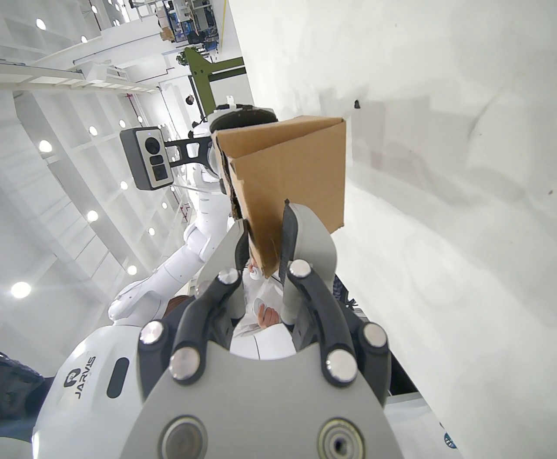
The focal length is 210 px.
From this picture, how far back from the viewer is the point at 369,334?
66 millimetres

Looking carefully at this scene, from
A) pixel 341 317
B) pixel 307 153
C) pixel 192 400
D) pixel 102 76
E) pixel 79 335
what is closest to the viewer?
pixel 192 400

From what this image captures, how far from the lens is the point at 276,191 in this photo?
0.413ft

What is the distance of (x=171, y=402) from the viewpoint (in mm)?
44

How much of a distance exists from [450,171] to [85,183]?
17.756ft

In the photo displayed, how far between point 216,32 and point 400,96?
5.252 metres

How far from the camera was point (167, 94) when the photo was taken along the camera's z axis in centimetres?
560.6

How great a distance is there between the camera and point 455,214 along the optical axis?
11.9cm

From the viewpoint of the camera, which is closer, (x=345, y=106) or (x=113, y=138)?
(x=345, y=106)

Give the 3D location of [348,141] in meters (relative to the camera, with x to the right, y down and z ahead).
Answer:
(0.075, -0.077, 0.213)

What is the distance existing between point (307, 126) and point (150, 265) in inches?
240.62

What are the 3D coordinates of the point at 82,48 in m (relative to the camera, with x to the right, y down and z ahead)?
(-3.672, -3.184, 3.481)

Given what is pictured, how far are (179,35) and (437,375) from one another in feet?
18.218

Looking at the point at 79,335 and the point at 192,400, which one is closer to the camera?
the point at 192,400

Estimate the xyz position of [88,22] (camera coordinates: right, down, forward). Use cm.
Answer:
(-431.0, -442.7, 411.0)

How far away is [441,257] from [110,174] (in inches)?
236.74

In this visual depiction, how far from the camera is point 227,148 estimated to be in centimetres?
11.6

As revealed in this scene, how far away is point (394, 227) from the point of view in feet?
0.605

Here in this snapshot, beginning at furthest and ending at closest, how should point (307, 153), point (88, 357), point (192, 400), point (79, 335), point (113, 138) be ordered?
point (113, 138), point (79, 335), point (88, 357), point (307, 153), point (192, 400)

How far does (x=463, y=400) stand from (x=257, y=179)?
252mm

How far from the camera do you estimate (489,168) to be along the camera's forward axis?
9.3 centimetres

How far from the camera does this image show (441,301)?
153 millimetres

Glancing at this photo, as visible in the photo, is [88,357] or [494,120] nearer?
[494,120]
